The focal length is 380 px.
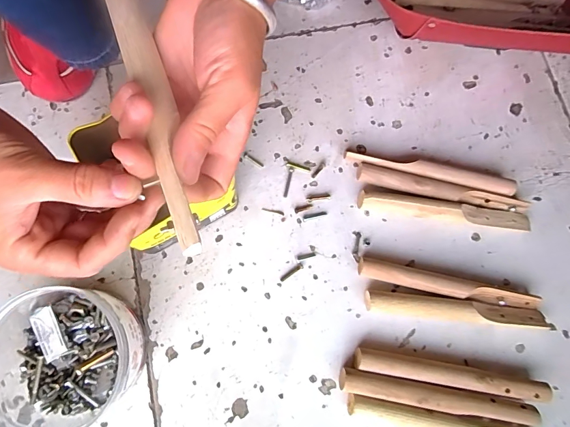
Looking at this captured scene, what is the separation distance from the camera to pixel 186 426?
352 mm

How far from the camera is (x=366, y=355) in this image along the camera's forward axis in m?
0.366

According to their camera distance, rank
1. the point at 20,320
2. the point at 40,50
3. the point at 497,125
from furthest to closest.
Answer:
the point at 497,125, the point at 40,50, the point at 20,320

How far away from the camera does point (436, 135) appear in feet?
1.469

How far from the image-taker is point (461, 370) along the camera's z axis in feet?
1.242

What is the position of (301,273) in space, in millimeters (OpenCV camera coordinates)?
(16, 61, 394)

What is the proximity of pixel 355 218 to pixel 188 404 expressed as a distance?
0.820 ft

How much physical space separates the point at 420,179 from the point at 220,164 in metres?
0.253

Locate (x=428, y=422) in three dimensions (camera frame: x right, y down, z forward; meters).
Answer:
(0.131, 0.193, 0.367)

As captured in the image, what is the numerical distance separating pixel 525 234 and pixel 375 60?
250 mm

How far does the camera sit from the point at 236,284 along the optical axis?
15.16 inches

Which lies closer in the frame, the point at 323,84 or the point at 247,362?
the point at 247,362

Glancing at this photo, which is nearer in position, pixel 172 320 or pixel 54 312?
pixel 54 312

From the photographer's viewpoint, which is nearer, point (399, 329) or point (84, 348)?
point (84, 348)

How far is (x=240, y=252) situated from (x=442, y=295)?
203mm

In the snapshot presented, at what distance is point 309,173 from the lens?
417 mm

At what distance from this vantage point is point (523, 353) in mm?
407

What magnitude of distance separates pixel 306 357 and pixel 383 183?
0.194 metres

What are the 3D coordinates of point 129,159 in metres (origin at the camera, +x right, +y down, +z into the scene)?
(-0.076, -0.027, 0.180)

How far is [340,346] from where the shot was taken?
38.4 cm

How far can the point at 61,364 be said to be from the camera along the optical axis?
33.1cm

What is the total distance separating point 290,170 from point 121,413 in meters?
0.293

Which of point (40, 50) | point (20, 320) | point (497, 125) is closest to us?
point (20, 320)
